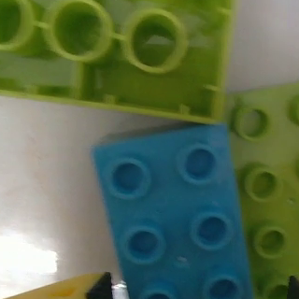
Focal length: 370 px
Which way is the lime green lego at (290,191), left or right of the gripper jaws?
right
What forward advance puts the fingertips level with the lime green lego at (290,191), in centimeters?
1.7
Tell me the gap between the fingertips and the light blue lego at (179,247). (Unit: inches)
0.6
